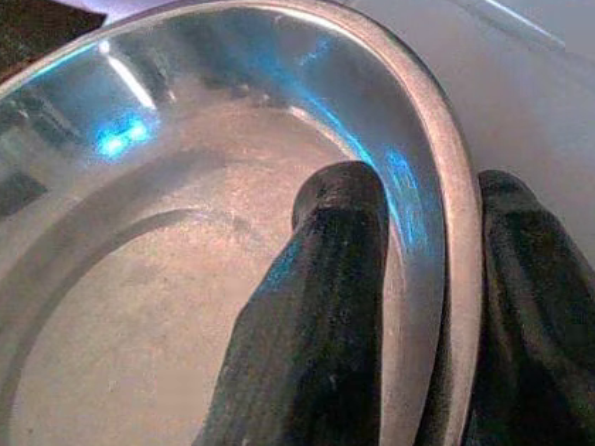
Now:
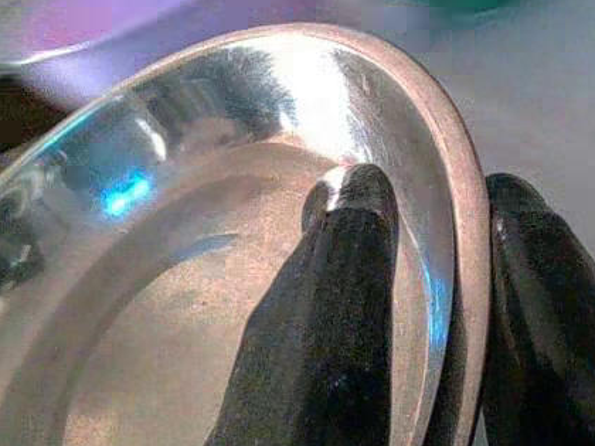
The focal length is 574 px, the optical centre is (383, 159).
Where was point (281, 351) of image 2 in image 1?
on the gripper
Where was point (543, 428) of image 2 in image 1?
on the gripper
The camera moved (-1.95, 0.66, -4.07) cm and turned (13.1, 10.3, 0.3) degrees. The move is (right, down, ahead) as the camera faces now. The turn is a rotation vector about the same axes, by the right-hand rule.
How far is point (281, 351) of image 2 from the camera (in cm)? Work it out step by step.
Same point in image 1: it moves with the camera, so can't triangulate
Depth by eye ≈ 6.1 cm
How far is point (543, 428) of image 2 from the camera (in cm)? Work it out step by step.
Same point in image 1: it moves with the camera, so can't triangulate
Depth by eye ≈ 6.1 cm
